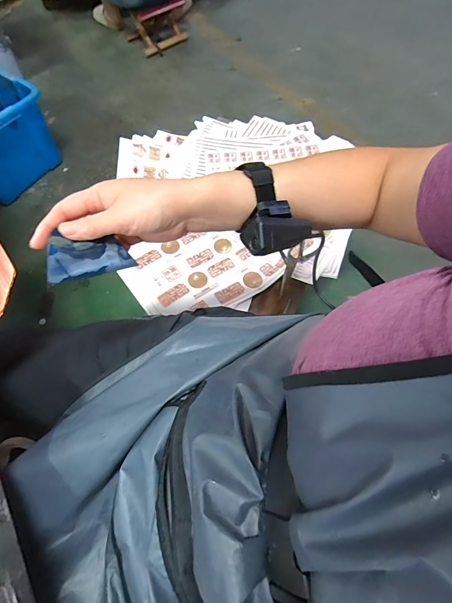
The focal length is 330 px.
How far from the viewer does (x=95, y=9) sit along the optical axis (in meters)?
1.684

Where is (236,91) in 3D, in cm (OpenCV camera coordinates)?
(4.8, -103.0, 153.6)

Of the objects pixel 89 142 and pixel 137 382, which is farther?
pixel 89 142

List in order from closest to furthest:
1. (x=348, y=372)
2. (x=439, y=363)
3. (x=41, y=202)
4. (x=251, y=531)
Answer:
(x=439, y=363), (x=348, y=372), (x=251, y=531), (x=41, y=202)

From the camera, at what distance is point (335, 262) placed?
0.665 meters

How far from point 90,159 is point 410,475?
58.14 inches

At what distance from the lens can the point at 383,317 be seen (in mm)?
189

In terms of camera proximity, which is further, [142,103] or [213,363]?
[142,103]

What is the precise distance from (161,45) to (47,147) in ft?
3.021

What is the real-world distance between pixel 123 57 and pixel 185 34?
1.484 feet

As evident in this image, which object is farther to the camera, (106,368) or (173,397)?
(106,368)

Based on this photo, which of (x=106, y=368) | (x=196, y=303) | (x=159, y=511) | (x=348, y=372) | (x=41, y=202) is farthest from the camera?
(x=41, y=202)

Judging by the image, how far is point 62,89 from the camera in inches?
58.35

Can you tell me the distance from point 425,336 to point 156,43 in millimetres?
2026

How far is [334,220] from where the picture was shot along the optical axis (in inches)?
14.08

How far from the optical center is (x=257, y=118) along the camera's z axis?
824mm

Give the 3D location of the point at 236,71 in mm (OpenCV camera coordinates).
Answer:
(49, -1144, 1552)

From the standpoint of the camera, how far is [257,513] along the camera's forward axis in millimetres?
243

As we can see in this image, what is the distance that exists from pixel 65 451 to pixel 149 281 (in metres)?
0.348

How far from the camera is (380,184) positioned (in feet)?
1.104

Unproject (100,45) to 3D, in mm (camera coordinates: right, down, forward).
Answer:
(-691, -1399, 1645)

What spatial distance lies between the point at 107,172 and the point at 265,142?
2.502 feet

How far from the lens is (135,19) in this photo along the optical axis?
154.9cm
